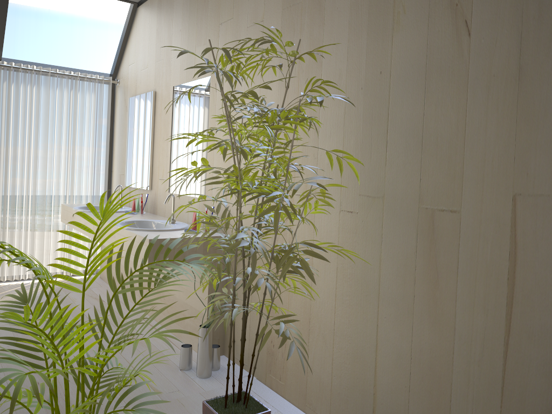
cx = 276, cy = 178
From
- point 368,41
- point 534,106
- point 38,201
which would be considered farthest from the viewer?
point 38,201

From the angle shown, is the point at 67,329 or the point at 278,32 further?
the point at 278,32

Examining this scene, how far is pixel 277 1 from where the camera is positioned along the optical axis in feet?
8.83

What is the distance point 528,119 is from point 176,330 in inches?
49.6

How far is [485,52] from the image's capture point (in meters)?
1.65

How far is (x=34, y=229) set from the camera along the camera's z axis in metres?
4.65

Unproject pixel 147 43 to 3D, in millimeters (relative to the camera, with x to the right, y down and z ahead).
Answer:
(-1173, -1232, 4372)

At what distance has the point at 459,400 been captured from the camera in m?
1.70

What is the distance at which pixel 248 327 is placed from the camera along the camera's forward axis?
9.32 feet

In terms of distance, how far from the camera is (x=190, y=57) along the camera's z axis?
3615mm

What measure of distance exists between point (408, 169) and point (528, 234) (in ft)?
1.71

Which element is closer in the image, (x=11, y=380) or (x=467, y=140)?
(x=11, y=380)

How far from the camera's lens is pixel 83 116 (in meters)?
4.87

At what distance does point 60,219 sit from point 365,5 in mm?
3929

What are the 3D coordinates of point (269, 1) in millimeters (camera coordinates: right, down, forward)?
(-36, -1023, 2757)

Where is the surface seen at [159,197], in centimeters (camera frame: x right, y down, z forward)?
(-99, 16, 405)

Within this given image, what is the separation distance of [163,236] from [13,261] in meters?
1.38

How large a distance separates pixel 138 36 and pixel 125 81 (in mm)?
512

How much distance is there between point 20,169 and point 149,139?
142 cm

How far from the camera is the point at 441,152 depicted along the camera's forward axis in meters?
1.79

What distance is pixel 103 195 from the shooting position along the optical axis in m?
1.26

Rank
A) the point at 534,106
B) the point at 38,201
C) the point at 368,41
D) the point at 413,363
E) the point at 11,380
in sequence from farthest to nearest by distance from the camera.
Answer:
1. the point at 38,201
2. the point at 368,41
3. the point at 413,363
4. the point at 534,106
5. the point at 11,380

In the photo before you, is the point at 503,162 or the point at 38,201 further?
the point at 38,201
